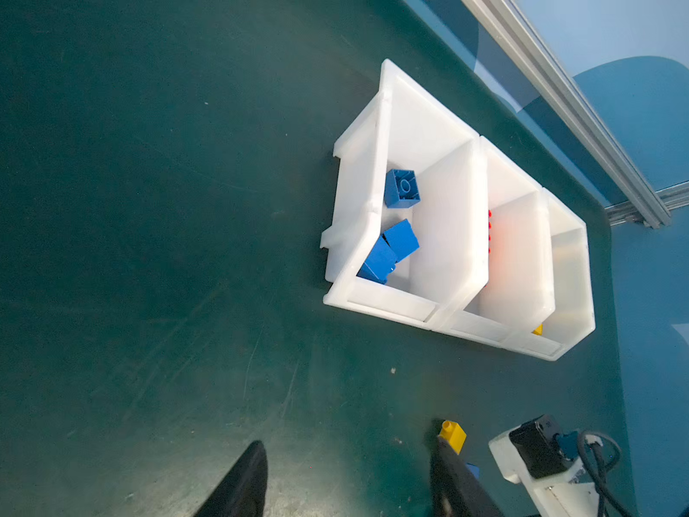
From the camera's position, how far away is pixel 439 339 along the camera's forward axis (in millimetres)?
313

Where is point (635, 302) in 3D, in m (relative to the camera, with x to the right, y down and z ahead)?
(0.613, 0.086, 0.595)

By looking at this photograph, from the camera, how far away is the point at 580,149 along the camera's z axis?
558mm

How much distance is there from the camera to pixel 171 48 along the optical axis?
0.227 metres

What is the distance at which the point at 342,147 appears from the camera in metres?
0.273

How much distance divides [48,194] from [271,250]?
13.2cm

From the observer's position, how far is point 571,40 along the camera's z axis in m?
0.426

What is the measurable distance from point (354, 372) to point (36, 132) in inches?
10.26

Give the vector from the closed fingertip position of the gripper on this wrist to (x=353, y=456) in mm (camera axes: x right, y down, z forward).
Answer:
(7, 101, 145)

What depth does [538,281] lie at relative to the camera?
0.305 m

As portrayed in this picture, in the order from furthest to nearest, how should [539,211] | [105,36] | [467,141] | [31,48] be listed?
[539,211] > [467,141] > [105,36] > [31,48]

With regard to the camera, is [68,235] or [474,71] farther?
[474,71]

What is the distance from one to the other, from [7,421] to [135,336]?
2.47 inches

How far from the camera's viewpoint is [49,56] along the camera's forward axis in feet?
0.616

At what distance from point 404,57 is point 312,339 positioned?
0.340 metres

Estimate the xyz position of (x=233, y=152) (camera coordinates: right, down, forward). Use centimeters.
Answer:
(-8.8, -7.7, 23.5)

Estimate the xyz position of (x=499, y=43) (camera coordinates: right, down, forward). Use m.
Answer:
(0.211, -0.271, 0.406)

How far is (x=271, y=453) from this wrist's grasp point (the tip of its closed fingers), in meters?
0.147

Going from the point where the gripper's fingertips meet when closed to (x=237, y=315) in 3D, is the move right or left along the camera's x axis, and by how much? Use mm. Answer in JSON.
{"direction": "left", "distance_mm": 79}

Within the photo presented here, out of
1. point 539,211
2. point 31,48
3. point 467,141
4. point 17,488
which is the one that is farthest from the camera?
point 539,211

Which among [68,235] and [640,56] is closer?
[68,235]

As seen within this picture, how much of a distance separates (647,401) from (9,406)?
0.865m

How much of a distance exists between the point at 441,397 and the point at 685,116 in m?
0.620

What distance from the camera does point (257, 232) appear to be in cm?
23.2

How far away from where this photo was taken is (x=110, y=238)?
0.601 feet

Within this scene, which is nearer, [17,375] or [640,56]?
[17,375]

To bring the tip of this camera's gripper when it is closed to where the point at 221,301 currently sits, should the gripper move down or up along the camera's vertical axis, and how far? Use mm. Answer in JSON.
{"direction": "up", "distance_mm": 27}
